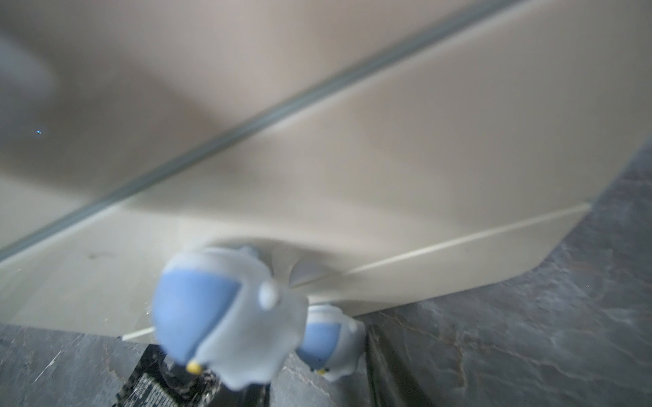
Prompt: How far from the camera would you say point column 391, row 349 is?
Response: 7.8 centimetres.

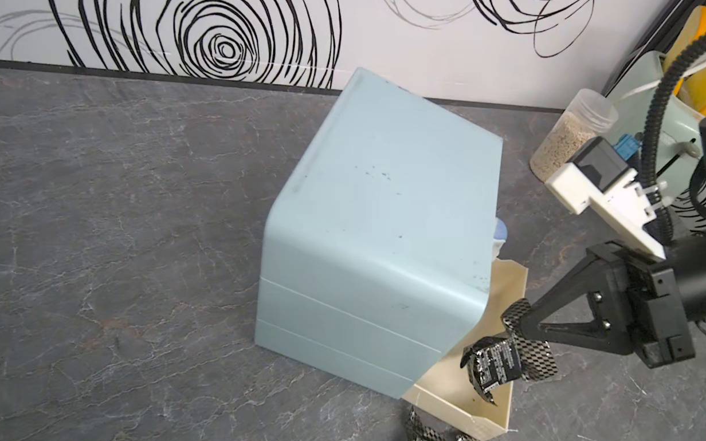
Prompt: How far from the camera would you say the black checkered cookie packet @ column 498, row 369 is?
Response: 27.9 centimetres.

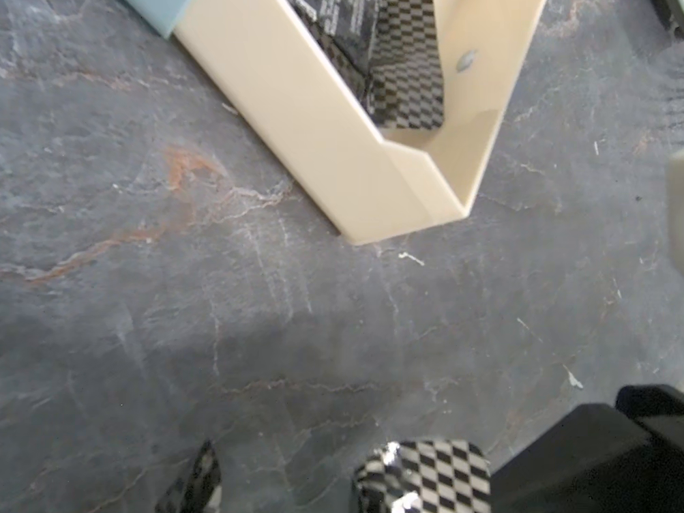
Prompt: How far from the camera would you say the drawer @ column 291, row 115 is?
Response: 12.9 centimetres.

